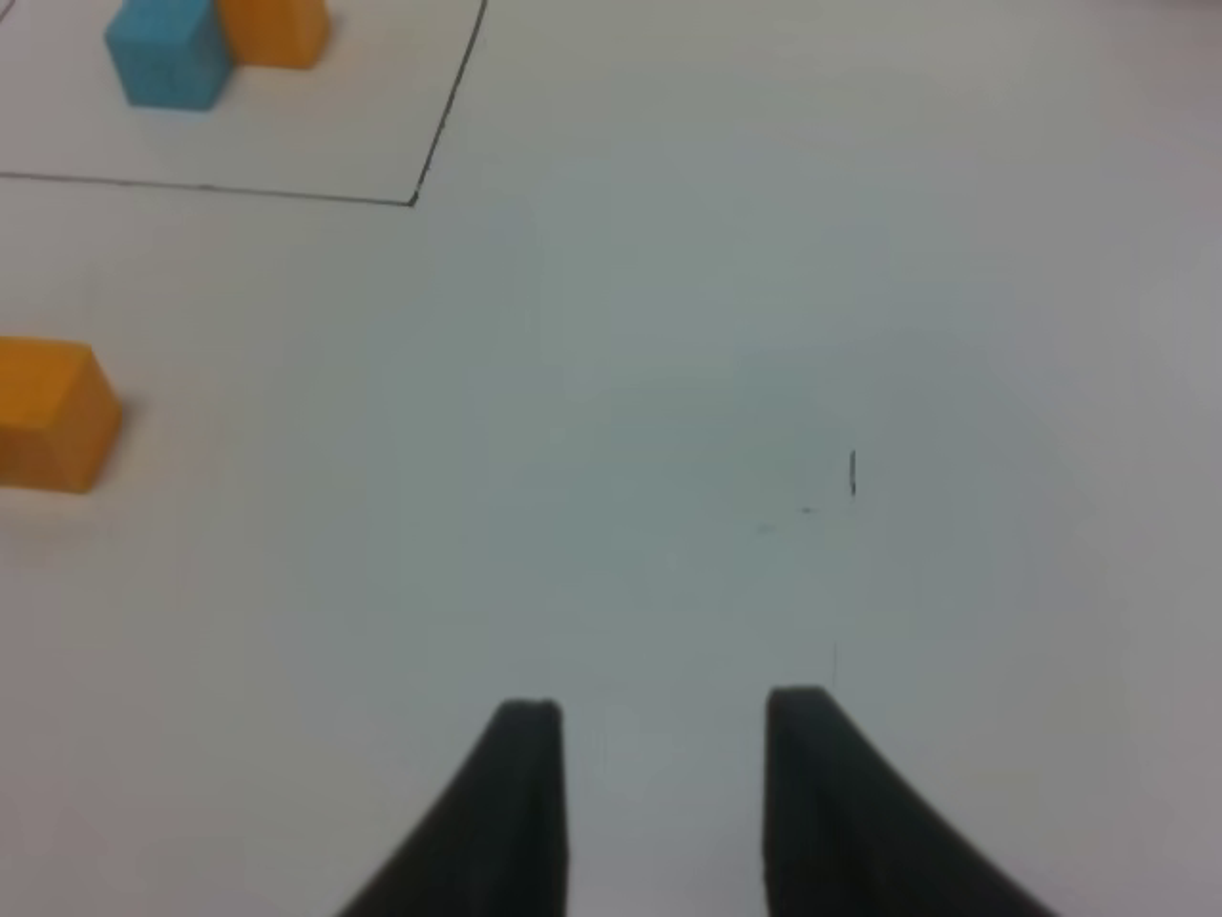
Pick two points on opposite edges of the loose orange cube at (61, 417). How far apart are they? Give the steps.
True span ≈ 5.5 cm
Opposite edges: (61, 341), (61, 491)
Apparent span = 491 - 341 = 150 px
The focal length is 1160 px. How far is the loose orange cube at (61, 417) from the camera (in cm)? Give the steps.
Depth = focal length · true span / apparent span = 1160 · 5.5 / 150 = 42.5 cm
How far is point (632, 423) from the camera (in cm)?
45.6
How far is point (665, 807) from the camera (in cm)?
36.1
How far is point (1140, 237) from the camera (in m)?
0.527
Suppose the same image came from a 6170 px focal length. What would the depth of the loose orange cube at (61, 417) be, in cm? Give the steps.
Depth = focal length · true span / apparent span = 6170 · 5.5 / 150 = 226.2 cm
